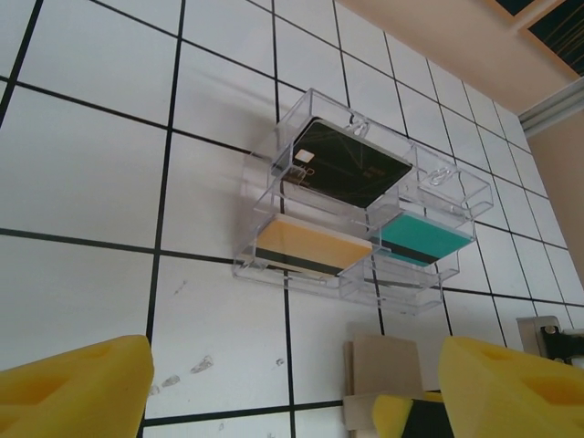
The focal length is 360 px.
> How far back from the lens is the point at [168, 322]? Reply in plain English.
Roughly 225 millimeters.
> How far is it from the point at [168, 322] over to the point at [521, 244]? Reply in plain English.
Close to 528 millimeters.
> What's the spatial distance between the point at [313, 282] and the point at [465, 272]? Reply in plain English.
The distance is about 230 millimeters.
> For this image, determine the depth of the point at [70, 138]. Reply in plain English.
234 millimeters or so.
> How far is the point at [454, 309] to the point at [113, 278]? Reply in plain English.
It's about 338 millimeters.
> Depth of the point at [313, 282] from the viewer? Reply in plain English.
Around 297 millimeters.
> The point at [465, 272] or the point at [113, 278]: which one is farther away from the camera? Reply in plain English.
Looks like the point at [465, 272].
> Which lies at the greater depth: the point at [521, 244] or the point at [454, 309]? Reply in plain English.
The more distant is the point at [521, 244].
